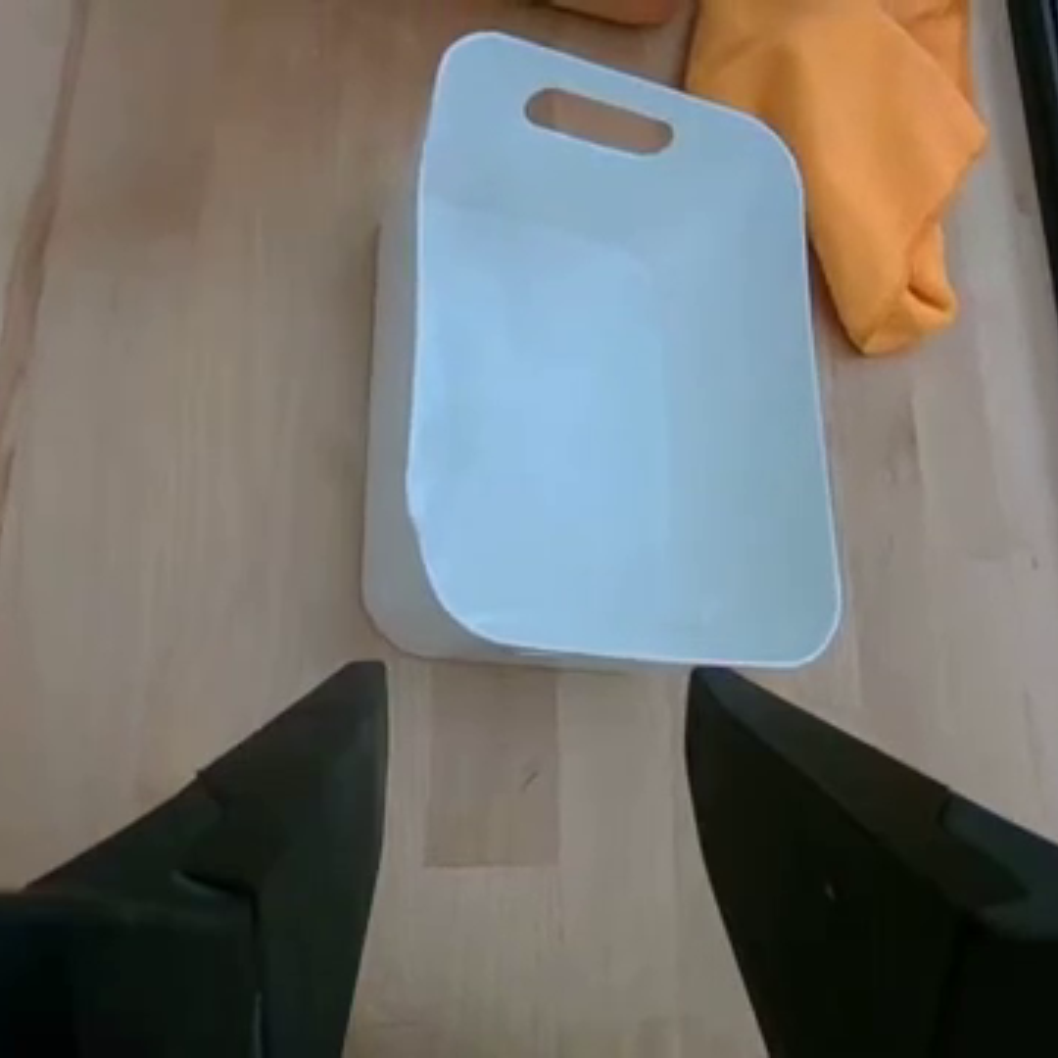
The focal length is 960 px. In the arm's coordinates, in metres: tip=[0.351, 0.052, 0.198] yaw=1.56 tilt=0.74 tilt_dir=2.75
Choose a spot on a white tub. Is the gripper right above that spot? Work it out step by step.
White tub: pixel (612, 386)
Where the gripper would land: (274, 790)
Gap right in the picture ≈ 0.124 m
Gap up in the picture ≈ 0.157 m
Picture right, in the arm's axes = (cos(yaw), sin(yaw)) = (cos(1.56), sin(1.56)) = (0.011, 1.000)
Picture up, in the arm's axes = (-sin(yaw), cos(yaw)) = (-1.000, 0.011)
Move = gap right × picture right + gap up × picture up = 0.124 × (0.011, 1.000) + 0.157 × (-1.000, 0.011) = (-0.156, 0.126) m
Target = tip + move = (0.351, 0.052) + (-0.156, 0.126) = (0.195, 0.178) m
Distance to move = √((-0.156)² + 0.126²) = 0.201 m
Lined up (within 0.02 m)? 0.201 ≥ 0.02, so no
